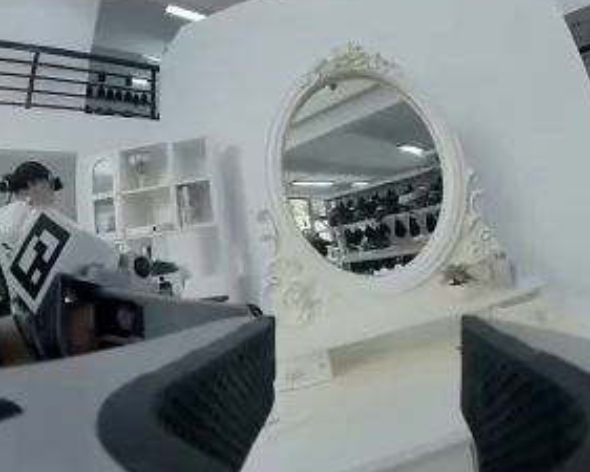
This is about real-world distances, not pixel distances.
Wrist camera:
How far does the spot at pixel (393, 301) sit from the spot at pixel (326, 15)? Approximately 152.7 cm.
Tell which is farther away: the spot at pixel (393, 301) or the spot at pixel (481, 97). The spot at pixel (481, 97).
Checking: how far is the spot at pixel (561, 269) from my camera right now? Approximately 80.6 cm.
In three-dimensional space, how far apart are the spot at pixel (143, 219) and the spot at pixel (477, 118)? Approximately 219.4 cm.
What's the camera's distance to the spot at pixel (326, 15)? Approximately 146.3 cm.
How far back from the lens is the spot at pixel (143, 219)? Approximately 226.0 cm.
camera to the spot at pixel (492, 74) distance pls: Approximately 87.5 cm.
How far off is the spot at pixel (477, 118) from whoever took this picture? Approximately 94.3 cm.
